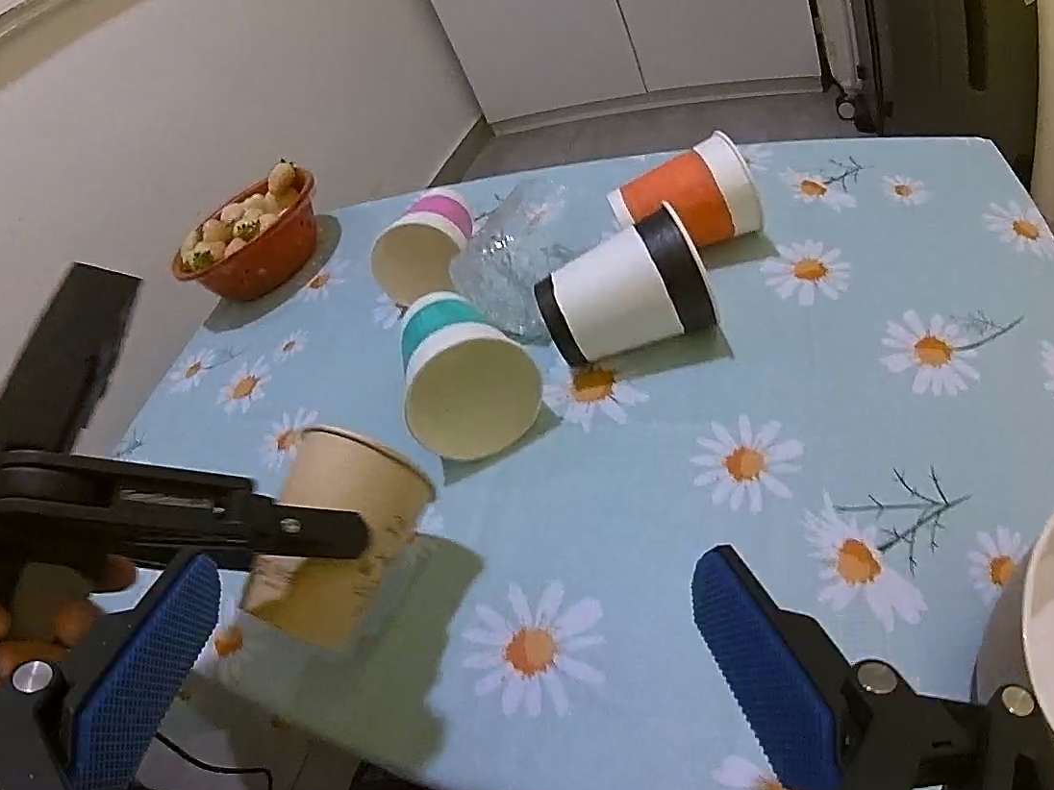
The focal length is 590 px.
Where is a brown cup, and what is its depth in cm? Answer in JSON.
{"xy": [312, 597], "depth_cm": 22.1}
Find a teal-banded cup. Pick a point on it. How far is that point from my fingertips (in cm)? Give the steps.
Where the fingertips would meet: pixel (456, 555), depth ≈ 12.9 cm
Teal-banded cup: pixel (471, 389), depth ≈ 30.4 cm
Ahead = object depth - fingertip depth = 30.4 - 12.9 = 17.5 cm
Right of the fingertips ≈ 0.9 cm
Down from the fingertips ≈ -3.8 cm
Total distance = sqrt(ahead^2 + right^2 + down^2) = sqrt(17.5^2 + 0.9^2 + (-3.8)^2) = 17.9 cm
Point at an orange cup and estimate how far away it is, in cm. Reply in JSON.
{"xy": [712, 189], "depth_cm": 32.3}
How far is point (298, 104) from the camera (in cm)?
108.4
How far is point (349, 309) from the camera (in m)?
0.506
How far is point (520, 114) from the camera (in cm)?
163.3
